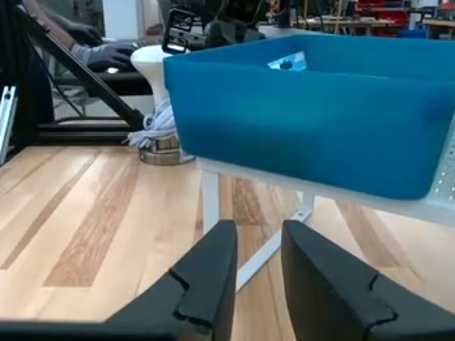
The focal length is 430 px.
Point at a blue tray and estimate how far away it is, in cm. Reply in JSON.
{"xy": [341, 123], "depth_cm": 23.6}
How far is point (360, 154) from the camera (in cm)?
23.8
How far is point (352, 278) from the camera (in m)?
0.072
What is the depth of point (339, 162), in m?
0.247
